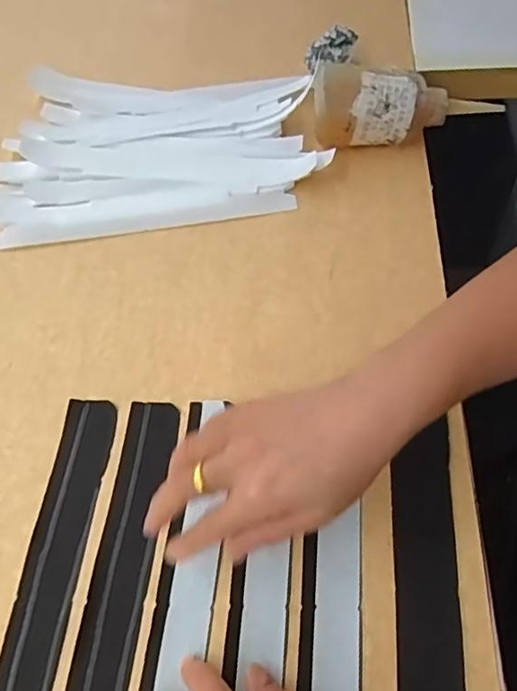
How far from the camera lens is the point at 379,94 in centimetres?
44.3

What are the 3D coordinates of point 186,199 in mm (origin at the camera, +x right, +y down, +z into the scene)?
(-59, -127, 492)

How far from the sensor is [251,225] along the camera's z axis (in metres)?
0.472

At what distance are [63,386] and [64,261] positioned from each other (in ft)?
0.382

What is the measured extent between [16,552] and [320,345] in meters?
0.243

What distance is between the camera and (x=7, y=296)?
0.473 metres

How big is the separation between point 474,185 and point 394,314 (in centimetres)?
83.0

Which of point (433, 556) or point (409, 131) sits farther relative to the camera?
point (409, 131)

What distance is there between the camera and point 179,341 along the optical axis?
0.430 meters

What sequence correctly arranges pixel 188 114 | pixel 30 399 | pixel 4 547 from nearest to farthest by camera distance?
1. pixel 4 547
2. pixel 30 399
3. pixel 188 114

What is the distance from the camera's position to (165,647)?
1.088 feet

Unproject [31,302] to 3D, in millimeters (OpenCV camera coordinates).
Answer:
(-176, -34, 466)

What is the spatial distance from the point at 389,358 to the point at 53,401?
0.253m

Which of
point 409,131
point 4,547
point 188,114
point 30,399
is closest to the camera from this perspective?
point 4,547

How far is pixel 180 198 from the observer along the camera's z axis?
493mm

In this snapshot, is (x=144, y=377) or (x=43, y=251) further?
(x=43, y=251)

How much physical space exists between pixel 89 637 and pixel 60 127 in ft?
1.467

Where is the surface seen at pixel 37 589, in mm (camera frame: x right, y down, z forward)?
(-134, 151, 361)

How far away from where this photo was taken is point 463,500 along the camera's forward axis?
33.5 cm

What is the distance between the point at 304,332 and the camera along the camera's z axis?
0.414 metres

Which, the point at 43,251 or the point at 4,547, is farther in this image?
the point at 43,251

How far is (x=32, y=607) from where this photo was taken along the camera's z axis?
35.6 centimetres

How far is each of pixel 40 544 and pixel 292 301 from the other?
239mm
